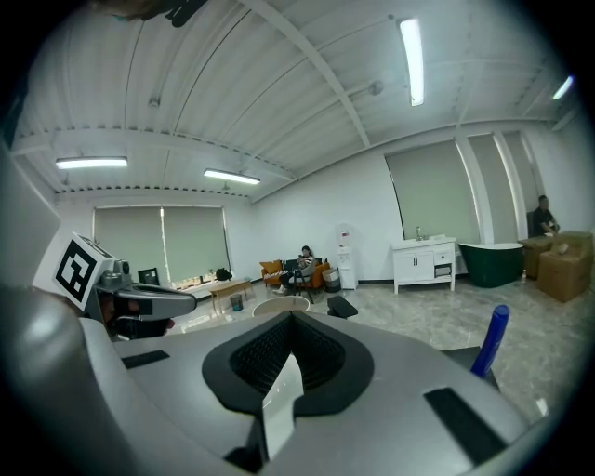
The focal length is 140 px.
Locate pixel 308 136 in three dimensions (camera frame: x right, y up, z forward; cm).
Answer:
(24.9, 181.1, 203.9)

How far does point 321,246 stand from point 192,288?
10.827 ft

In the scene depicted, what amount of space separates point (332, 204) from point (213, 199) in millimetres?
3154

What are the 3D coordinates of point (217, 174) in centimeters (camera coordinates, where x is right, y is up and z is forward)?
(-130.1, 117.2, 208.4)

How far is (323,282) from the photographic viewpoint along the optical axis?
276.9cm

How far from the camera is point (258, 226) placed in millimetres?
4434

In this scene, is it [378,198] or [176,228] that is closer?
[378,198]

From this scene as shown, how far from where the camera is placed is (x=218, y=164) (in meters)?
2.321

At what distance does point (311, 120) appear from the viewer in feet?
5.496

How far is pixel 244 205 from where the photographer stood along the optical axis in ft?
14.008

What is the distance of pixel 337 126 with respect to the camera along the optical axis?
1841mm

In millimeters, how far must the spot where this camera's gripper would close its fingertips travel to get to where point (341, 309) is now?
242

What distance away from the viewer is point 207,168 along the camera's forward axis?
76.05 inches

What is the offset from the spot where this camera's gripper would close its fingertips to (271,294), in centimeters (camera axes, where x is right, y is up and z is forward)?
(-50.5, -111.6, 296.9)

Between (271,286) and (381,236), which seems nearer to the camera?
(381,236)

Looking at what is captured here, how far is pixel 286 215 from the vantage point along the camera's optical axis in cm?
372.7

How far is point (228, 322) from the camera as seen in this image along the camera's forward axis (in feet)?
6.427

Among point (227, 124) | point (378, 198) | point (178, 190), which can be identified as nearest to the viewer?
point (227, 124)

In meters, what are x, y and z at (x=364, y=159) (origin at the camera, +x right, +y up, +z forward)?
(1.434, 1.681, 2.403)

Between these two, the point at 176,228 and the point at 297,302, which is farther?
the point at 176,228

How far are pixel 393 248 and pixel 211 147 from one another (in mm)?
3247

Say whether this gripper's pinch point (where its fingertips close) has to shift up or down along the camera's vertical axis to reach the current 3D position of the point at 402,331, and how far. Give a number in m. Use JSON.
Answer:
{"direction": "down", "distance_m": 0.872}

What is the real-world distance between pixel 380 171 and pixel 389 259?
5.558 ft

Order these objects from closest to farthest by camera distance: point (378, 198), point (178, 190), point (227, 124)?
point (227, 124), point (378, 198), point (178, 190)

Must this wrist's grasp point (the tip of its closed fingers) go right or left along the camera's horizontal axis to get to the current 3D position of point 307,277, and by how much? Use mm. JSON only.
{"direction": "right", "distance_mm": 245}

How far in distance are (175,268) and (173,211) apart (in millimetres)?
1408

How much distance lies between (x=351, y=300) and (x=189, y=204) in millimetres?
4195
